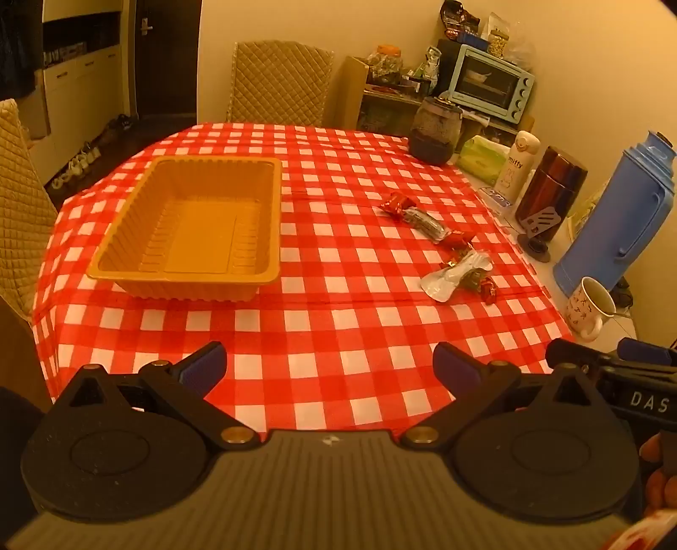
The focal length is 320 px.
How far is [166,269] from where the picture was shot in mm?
367

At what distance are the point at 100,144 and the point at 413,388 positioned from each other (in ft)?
9.747

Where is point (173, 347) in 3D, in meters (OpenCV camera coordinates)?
(-0.163, 0.084, 0.293)

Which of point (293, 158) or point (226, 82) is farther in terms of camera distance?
point (226, 82)

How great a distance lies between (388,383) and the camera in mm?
308

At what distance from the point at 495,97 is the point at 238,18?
128.9 centimetres

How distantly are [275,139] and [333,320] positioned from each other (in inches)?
20.66

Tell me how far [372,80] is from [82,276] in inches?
52.82

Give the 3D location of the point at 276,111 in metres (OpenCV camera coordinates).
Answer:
(-0.233, -0.682, 1.253)

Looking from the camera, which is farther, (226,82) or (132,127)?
(132,127)

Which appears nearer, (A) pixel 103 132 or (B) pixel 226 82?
(B) pixel 226 82

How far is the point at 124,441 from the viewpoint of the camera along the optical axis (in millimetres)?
50

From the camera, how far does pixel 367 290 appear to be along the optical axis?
0.400 meters

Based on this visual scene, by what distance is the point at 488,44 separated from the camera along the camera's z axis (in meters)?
1.017

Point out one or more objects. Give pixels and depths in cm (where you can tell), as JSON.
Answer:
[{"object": "clear packet", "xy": [423, 220]}, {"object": "empty orange plastic tray", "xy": [127, 267]}, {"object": "silver pouch", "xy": [449, 277], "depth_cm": 40.8}]

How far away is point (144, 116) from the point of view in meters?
2.683

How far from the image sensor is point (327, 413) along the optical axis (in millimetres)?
276

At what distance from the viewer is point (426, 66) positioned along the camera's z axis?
124.8 centimetres
